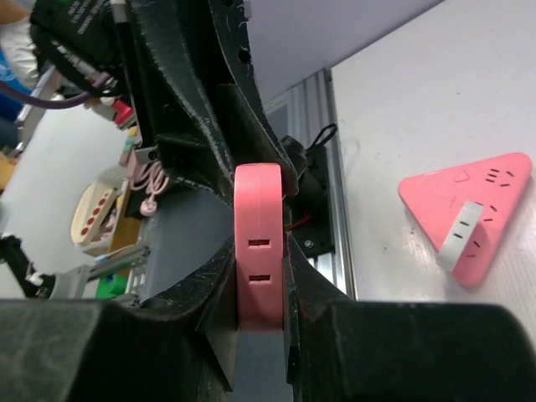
Which half of the picture would contain the white adapter, left or right, after a flip that keeps the left and right edges where they are? Answer in JSON.
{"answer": "right"}
Is the white adapter less or more of a hazard to an arm working on the left side of the view than to one on the right? Answer in JSON.
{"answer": "less"}
